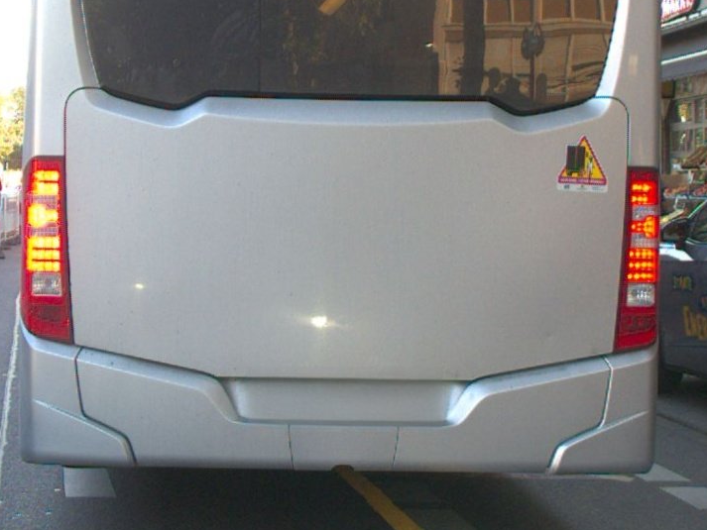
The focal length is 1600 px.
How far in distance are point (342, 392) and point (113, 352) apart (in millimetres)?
886

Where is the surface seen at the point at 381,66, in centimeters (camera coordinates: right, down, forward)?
(11, -72, 610)

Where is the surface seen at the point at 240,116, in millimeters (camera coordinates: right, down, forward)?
(-431, -539, 6051)

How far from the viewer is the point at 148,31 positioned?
19.6 ft

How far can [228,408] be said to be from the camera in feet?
19.9

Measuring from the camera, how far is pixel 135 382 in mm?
6025

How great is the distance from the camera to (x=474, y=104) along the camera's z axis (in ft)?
20.3

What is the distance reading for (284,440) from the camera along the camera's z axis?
609cm

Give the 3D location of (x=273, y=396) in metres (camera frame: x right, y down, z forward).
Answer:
(-0.31, 0.48, 6.15)

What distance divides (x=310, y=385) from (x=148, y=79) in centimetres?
127

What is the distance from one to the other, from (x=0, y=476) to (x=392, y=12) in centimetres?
336

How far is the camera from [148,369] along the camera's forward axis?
6.06m

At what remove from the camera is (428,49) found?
240 inches

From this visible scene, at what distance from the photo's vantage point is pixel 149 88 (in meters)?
5.99

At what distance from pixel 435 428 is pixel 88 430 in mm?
1320

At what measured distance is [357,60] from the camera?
6.07m

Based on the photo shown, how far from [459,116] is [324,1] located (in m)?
0.66

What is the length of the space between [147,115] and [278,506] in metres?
2.10
